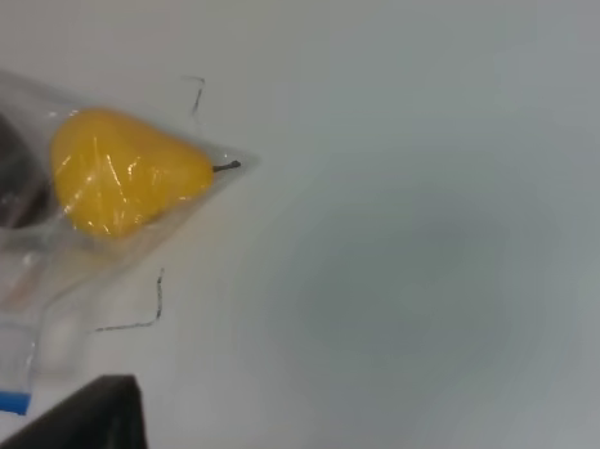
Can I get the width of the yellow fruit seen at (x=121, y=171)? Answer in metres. 0.076 m.
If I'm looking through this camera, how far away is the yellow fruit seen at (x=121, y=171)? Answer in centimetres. 47.0 cm.
